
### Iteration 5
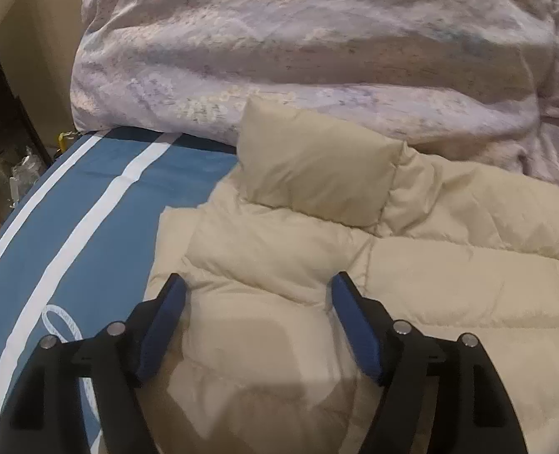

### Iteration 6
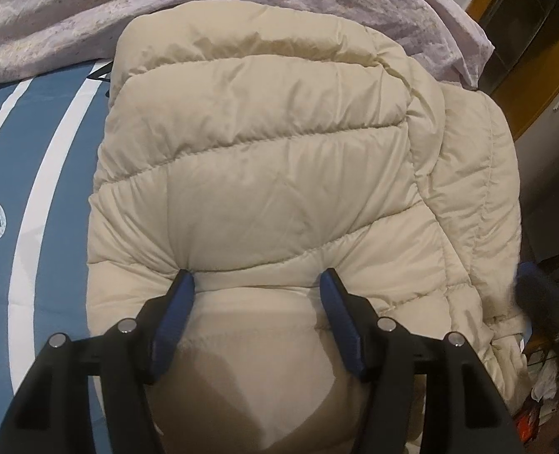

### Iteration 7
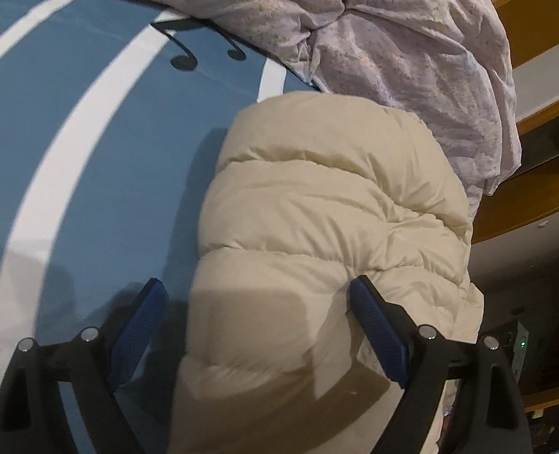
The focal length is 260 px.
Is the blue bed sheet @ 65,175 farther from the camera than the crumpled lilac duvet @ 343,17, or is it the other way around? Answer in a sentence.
Checking the blue bed sheet @ 65,175 against the crumpled lilac duvet @ 343,17, the farther from the camera turns out to be the crumpled lilac duvet.
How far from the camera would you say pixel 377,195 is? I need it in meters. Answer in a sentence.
The camera is separated from pixel 377,195 by 0.129 metres.
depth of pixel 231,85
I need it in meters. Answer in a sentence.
Relative to the camera, pixel 231,85 sits at a depth of 0.202 metres.
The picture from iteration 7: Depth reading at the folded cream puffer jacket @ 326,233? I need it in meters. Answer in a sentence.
The folded cream puffer jacket @ 326,233 has a depth from the camera of 0.112 metres.
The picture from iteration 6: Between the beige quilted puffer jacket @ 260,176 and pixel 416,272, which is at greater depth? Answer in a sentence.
For the beige quilted puffer jacket @ 260,176 versus pixel 416,272, the deeper object is pixel 416,272.
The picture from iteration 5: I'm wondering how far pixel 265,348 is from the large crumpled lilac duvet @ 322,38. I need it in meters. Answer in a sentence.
Measured point to point, the large crumpled lilac duvet @ 322,38 and pixel 265,348 are 0.213 metres apart.
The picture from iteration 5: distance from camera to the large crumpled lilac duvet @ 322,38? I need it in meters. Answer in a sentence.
The camera's distance to the large crumpled lilac duvet @ 322,38 comes out to 0.162 metres.
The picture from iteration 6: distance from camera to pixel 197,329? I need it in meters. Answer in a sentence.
The distance between the lens and pixel 197,329 is 0.093 metres.
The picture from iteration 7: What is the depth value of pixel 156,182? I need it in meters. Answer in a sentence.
The camera is separated from pixel 156,182 by 0.140 metres.
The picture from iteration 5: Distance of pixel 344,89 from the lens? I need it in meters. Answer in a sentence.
The estimated depth of pixel 344,89 from the camera is 0.189 metres.
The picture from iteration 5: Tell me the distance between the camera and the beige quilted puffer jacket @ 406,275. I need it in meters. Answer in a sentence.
The estimated depth of the beige quilted puffer jacket @ 406,275 from the camera is 0.111 metres.
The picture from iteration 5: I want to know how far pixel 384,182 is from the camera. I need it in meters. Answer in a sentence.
The z-distance from the camera to pixel 384,182 is 0.116 metres.
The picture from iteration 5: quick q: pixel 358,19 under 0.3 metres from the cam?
Yes.
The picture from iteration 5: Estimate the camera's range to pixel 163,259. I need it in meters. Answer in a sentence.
Looking through the camera, pixel 163,259 is about 0.126 metres away.
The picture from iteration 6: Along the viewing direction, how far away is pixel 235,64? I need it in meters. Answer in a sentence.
The distance from the camera to pixel 235,64 is 0.092 metres.
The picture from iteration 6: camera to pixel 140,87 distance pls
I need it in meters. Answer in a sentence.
Pixel 140,87 lies at roughly 0.083 metres from the camera.
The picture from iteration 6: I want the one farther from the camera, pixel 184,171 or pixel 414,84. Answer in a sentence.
Seen from the camera, of pixel 184,171 and pixel 414,84 the further one is pixel 414,84.
